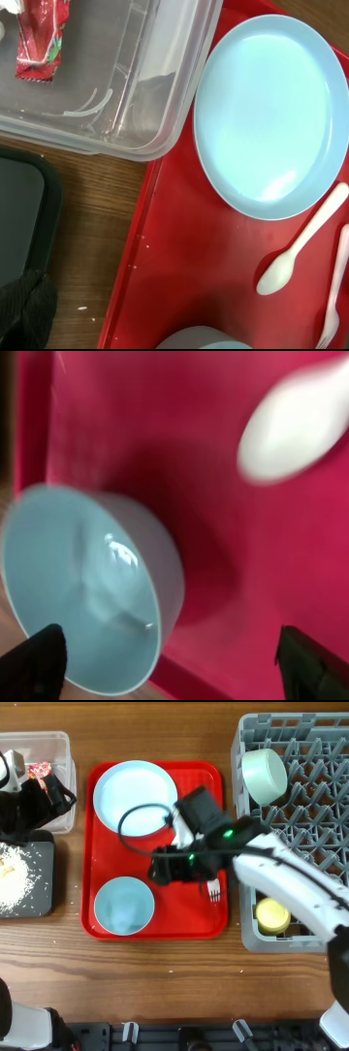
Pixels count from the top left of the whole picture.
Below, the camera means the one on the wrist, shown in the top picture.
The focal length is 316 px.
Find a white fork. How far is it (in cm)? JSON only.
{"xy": [336, 281], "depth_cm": 37.2}
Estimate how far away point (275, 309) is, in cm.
34.0
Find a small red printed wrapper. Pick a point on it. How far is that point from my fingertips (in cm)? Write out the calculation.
Where the fingertips would meet: at (203, 287), depth ≈ 9.5 cm
Small red printed wrapper: at (41, 43), depth ≈ 19.6 cm
Forward = object depth - fingertip depth = 19.6 - 9.5 = 10.1 cm
Right of the fingertips ≈ -10.3 cm
Down from the fingertips ≈ -11.7 cm
Distance = √(forward² + right² + down²) = √(10.1² + (-10.3)² + (-11.7)²) = 18.6 cm
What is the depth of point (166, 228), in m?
0.270
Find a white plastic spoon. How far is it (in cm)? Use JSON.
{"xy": [303, 241], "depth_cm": 33.7}
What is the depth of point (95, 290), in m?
0.250
